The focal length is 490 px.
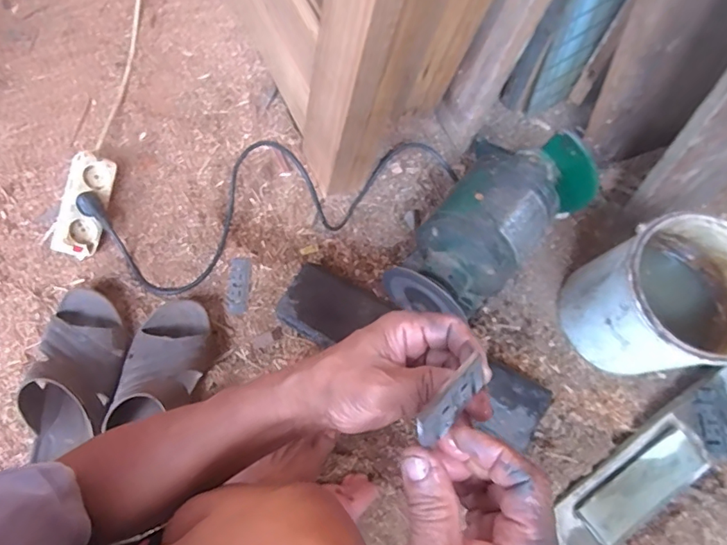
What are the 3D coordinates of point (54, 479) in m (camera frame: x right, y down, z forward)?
(-0.227, 0.153, 0.347)

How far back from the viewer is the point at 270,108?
832 mm

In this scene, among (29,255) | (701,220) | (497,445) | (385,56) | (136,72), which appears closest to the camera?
(497,445)

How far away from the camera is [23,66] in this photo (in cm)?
87.5

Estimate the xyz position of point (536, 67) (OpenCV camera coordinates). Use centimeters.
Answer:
(27.0, -32.4, 80.1)

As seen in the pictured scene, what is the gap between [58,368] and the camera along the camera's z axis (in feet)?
2.049

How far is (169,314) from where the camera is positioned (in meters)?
0.697

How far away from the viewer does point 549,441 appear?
0.685 metres

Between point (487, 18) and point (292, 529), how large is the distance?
0.691 m

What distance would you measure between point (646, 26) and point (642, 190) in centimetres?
21.7

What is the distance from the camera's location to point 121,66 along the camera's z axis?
864mm

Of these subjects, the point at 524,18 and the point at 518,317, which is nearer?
the point at 524,18

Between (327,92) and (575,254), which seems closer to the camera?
(327,92)

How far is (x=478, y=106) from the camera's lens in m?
0.765

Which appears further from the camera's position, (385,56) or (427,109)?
(427,109)

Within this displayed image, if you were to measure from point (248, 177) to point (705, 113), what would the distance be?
62.7 centimetres

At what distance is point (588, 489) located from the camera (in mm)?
649

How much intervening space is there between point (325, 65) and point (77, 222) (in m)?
0.441

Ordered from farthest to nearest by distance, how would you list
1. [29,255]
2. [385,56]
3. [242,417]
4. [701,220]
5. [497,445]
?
[29,255]
[701,220]
[385,56]
[242,417]
[497,445]

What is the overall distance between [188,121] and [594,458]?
0.803 m

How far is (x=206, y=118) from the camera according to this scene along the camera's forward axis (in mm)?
832

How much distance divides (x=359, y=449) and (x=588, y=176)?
0.464 meters

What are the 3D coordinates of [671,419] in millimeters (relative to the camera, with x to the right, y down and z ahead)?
(409, 196, 690)
